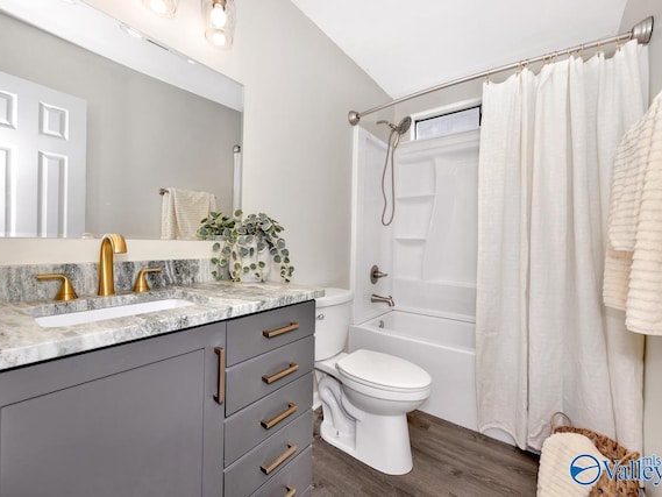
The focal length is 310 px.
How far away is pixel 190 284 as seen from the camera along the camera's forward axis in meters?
1.25

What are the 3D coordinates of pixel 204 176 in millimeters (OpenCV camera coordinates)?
(-563, -318, 1338)

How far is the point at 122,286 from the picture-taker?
1048 millimetres

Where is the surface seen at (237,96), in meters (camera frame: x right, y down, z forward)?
(-0.45, -0.73, 1.45)

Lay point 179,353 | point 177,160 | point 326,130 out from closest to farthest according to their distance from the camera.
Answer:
point 179,353 → point 177,160 → point 326,130

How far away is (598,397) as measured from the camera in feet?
5.13

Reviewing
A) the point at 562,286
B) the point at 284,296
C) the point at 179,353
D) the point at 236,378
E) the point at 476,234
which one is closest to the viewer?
the point at 179,353

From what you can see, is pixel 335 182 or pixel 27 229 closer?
pixel 27 229

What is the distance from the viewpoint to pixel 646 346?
1.47 m

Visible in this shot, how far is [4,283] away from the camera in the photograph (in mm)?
805

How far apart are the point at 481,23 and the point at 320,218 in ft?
5.00

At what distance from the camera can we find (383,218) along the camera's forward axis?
2.78 m

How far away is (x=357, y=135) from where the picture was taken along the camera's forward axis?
232 cm

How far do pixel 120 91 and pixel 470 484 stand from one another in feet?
7.25

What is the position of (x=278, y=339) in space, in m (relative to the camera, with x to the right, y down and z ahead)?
(-0.18, 0.30, 1.01)

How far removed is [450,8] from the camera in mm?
1793

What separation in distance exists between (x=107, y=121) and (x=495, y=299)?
2.06 m

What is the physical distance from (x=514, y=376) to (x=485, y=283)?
0.54 meters

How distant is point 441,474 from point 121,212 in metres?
1.84

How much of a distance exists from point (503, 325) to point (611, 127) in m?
1.13

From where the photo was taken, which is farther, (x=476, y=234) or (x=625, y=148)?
(x=476, y=234)

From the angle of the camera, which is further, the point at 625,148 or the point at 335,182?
the point at 335,182

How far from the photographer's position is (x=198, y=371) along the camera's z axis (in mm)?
763
